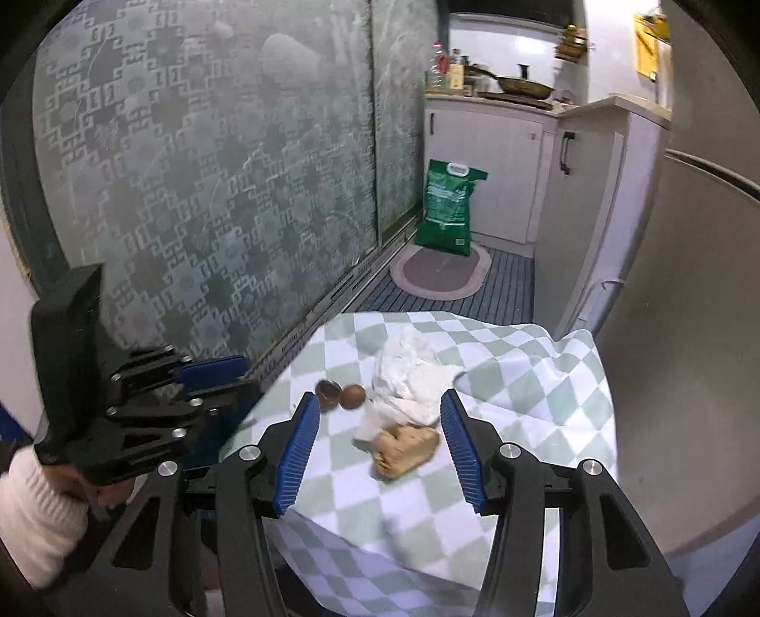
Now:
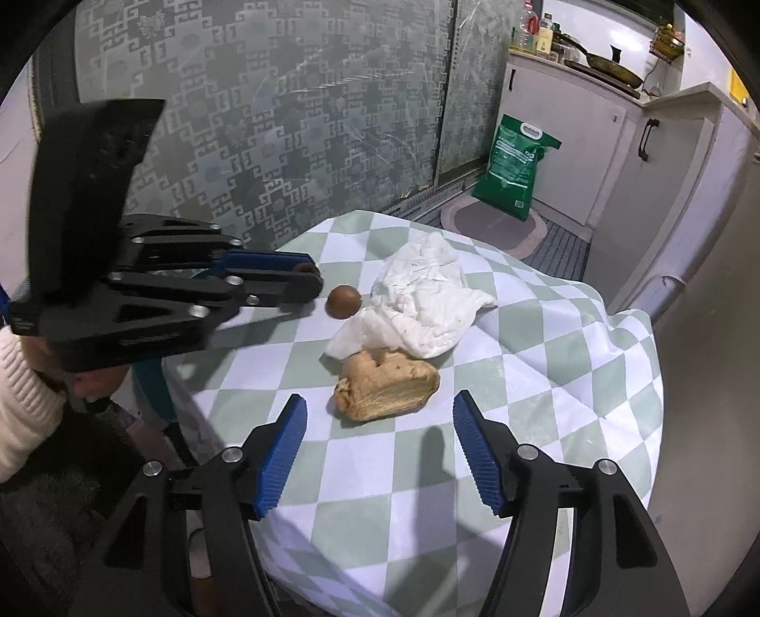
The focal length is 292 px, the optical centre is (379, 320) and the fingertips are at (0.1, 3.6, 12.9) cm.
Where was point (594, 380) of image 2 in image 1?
[550, 401]
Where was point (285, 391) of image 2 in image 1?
[337, 471]
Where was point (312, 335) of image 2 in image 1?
[339, 427]
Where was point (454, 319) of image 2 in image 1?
[438, 392]
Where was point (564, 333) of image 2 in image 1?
[519, 375]
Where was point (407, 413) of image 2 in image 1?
[424, 463]
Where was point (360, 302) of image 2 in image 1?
[365, 394]
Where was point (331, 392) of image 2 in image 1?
[370, 463]
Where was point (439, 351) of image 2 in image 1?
[434, 418]
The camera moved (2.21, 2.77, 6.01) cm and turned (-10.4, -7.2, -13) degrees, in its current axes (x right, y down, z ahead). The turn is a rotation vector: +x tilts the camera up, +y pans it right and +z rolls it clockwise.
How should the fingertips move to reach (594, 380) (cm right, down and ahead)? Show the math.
Match in image 1: (550, 401)
Lens distortion: too large to triangulate
Estimated depth ≈ 13.4 cm
Right of the camera ≈ 12.6 cm
Down from the camera ≈ 3.5 cm
From the fingertips = (right, down, depth) - fingertips = (12.6, 3.5, 13.4) - (0.1, 3.6, 12.9) = (12.5, -0.1, 0.5) cm
Is that point where the fingertips would close? no
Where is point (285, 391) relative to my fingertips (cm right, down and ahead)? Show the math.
Match in image 1: (337, 471)
Lens distortion: noticeable, but triangulation still works here
Corrected for the turn = (337, 471) rotated by (10.4, 7.2, 13) degrees = (351, 400)
Shift in x = 351 - 285 = 66 px
Pixels from centre = 351 - 379 = -28 px
Depth = (focal length × move right - pixels from centre × move ahead) / shift = (292 × 2.21 - (-28) × 6.01) / 66 = (645.32 - (-168.28)) / 66 = 813.6 / 66 = 12.3 cm
Right of the camera ≈ -4.2 cm
Down from the camera ≈ 3.2 cm
From the fingertips = (right, down, depth) - fingertips = (-4.2, 3.2, 12.3) - (0.1, 3.6, 12.9) = (-4.3, -0.4, -0.6) cm
Is that point where the fingertips would close? maybe
